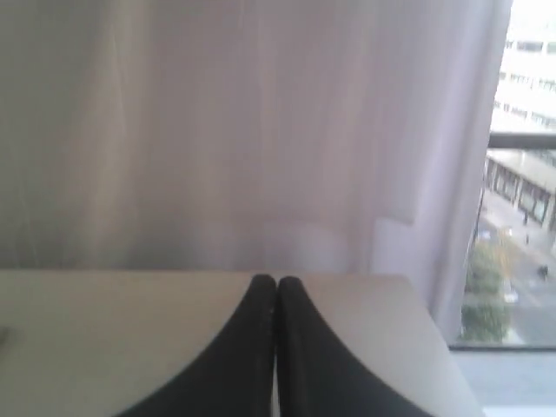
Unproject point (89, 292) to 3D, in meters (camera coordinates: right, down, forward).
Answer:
(-0.324, 0.174, 0.744)

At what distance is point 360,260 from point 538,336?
1241 mm

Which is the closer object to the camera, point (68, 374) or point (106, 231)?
point (68, 374)

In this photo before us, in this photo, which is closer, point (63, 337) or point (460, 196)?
point (63, 337)

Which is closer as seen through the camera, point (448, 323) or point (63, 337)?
point (63, 337)

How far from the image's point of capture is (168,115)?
30.43 inches

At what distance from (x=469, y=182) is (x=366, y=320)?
344mm

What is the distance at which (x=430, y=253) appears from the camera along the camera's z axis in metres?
0.874

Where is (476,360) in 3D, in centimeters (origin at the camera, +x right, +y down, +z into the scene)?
(73.4, 62.1, 158.9)

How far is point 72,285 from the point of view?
0.762 m

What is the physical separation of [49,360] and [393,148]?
25.72 inches

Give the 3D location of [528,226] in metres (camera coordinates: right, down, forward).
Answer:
(1.188, 0.165, 2.041)

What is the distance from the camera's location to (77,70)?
2.447 ft

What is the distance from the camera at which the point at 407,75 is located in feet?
2.477

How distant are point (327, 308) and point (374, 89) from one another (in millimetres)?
389

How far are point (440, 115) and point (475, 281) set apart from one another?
1.513m

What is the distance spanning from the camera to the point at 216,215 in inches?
33.11

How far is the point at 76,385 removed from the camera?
1.837 feet

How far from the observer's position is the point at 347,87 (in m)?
0.760

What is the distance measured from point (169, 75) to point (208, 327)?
16.87 inches

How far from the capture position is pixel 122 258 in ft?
2.861
